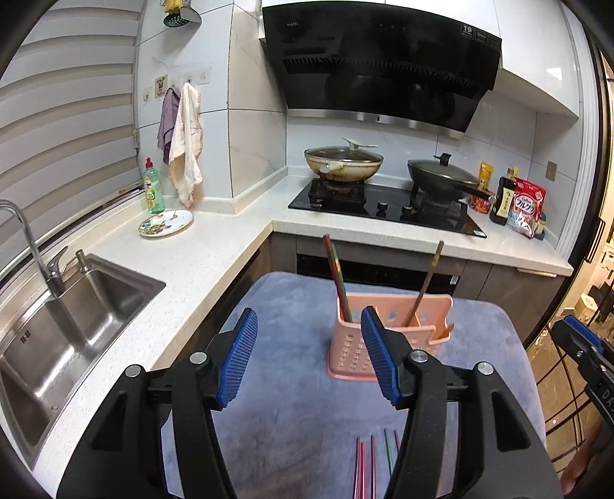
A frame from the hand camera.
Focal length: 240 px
- the brown chopstick at (430, 276) camera depth: 31.8 cm
- estimated depth of the grey-blue cloth at (292, 403): 31.4 cm
- pixel (487, 280) depth (from camera): 68.7 cm
- lens-to-soap bottle at (152, 190) distance: 75.4 cm
- distance between the pink utensil holder at (426, 319) and the plate at (166, 223): 78.4 cm
